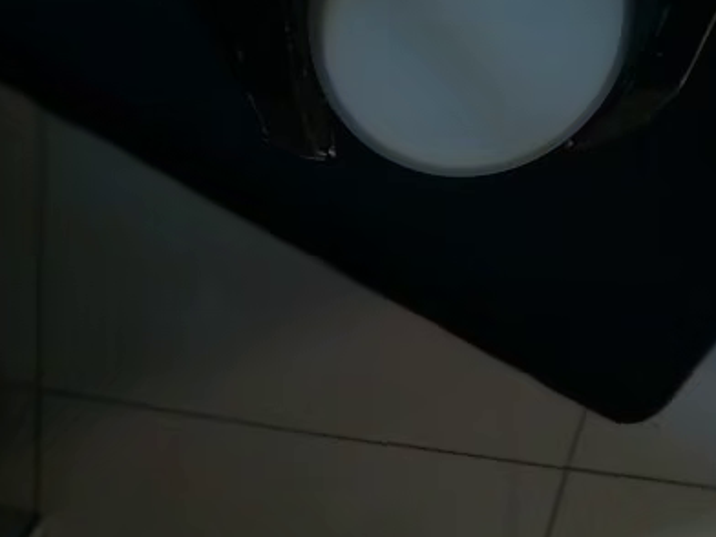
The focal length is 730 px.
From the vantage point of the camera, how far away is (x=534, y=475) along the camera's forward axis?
848 mm

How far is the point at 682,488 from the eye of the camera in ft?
2.770

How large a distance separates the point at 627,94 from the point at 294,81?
0.039 m

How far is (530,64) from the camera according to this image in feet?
0.232

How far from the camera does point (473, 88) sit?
0.239 feet

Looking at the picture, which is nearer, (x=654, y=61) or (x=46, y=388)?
(x=654, y=61)

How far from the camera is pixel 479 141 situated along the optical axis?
0.077 meters

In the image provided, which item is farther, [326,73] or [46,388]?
[46,388]

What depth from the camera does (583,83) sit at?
0.232 feet

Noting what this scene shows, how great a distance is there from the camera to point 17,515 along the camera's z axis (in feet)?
2.886

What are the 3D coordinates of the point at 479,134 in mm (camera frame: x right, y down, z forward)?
(13, -14, 76)

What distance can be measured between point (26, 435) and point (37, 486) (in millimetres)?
68

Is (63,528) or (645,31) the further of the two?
(63,528)

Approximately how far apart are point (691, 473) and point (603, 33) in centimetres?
89.1

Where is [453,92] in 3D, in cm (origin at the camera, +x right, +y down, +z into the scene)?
(1.0, -1.8, 7.3)

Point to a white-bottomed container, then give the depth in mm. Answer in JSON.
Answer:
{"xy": [468, 19], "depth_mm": 68}

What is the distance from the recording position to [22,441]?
2.893ft
